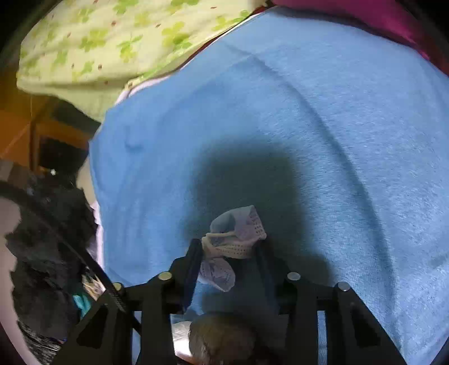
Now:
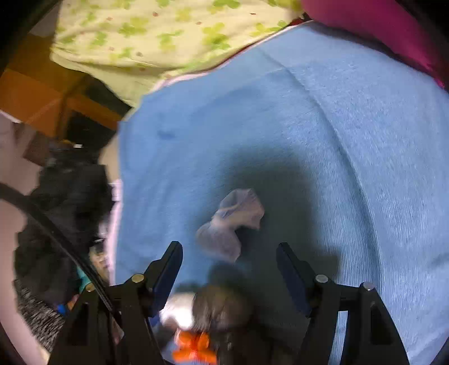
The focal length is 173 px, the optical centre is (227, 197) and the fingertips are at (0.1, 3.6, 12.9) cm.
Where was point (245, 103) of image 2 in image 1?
[212, 101]
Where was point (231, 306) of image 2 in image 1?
[231, 339]
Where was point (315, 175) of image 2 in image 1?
[304, 175]
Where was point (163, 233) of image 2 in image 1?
[146, 257]
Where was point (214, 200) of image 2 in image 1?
[191, 218]
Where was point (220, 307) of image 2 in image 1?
[220, 339]
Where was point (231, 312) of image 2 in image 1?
[232, 344]
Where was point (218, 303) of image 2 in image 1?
[216, 335]
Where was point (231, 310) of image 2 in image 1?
[232, 341]
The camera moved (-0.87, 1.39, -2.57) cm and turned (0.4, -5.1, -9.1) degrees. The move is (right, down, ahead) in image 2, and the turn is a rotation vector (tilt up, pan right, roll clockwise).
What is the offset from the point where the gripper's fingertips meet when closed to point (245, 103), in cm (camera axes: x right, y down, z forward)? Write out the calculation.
Match in image 1: (212, 101)
Lens distortion: too large to triangulate
Estimated depth: about 22.7 cm
Right of the camera: about 2.6 cm
Down from the camera: about -13.9 cm
Offset = (right, down, depth) - fingertips = (2.6, -13.9, 22.7) - (0.1, 3.6, 12.9) = (2.5, -17.5, 9.8) cm
Between the fingers? no
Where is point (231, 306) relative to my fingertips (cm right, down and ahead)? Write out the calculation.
Match in image 1: (231, 339)
Lens distortion: too large to triangulate
Estimated depth: about 11.4 cm
Right of the camera: about 0.4 cm
Down from the camera: about 8.4 cm
Offset = (right, down, depth) - fingertips = (0.4, 8.4, 11.4) - (0.1, 3.6, 12.9) = (0.3, 4.8, -1.5) cm
Between the fingers? no
